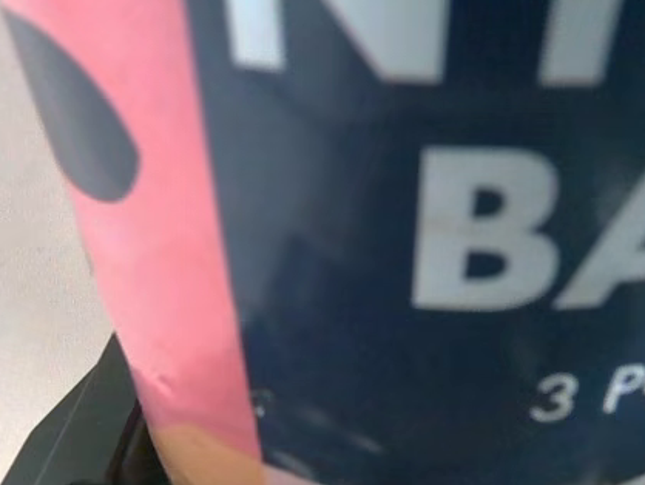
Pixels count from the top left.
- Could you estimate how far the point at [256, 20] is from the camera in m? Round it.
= 0.04
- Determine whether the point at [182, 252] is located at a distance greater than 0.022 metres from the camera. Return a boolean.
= True
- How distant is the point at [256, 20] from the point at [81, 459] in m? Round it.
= 0.04
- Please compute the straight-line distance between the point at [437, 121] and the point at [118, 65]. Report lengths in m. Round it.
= 0.02
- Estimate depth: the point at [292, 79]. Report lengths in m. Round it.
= 0.04
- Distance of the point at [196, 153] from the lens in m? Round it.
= 0.04
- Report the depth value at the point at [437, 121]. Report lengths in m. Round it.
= 0.04
